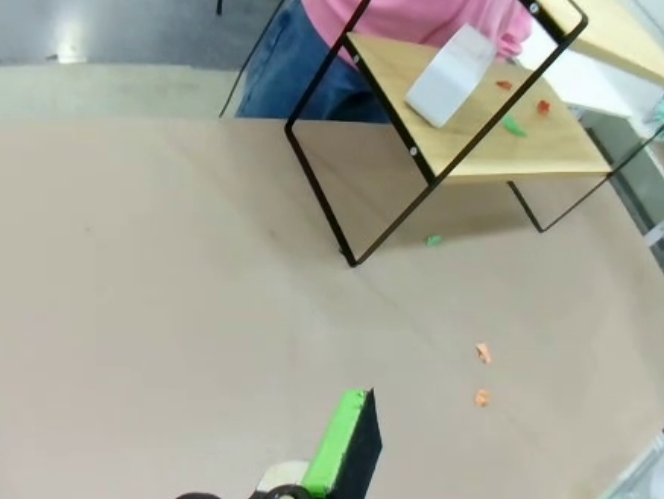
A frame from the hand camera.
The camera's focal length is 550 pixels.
**Can you tell how far the surface at (75, 388) is from the camera? [inches] Reply in plain English.**
Its depth is about 16.5 inches.

**Give me the depth of the surface at (11, 338). [inches] Reply in plain English.**
Somewhere near 15.8 inches.

**What's the range from the camera to the surface at (654, 295)? [inches] Reply in plain English.**
Somewhere near 41.4 inches.

**Compare the surface at (3, 201) with the surface at (110, 493): which one is closer to the camera? Reply in plain English.**
Going with the surface at (110, 493).

**What distance separates the surface at (22, 212) from the camera? [inches] Reply in plain English.**
About 18.7 inches.

**What distance is the surface at (224, 414) from the camera at? [inches] Reply in plain English.**
The depth is 19.7 inches.

